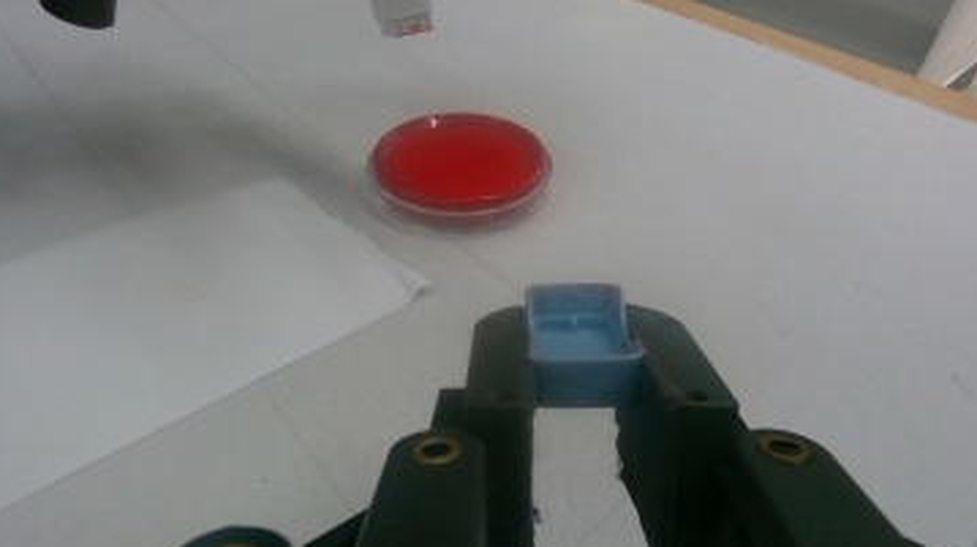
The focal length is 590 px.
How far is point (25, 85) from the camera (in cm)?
31.4
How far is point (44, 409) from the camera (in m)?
0.17
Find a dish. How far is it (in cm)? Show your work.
Pixel: (461, 161)
Endpoints: (368, 167), (551, 167)
Size in pixels = 551 - 368 = 183 px
True size ~ 7.8 cm
Depth = focal length * true size / size in pixels = 590 * 7.8 / 183 = 25.1 cm
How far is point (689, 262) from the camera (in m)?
0.24
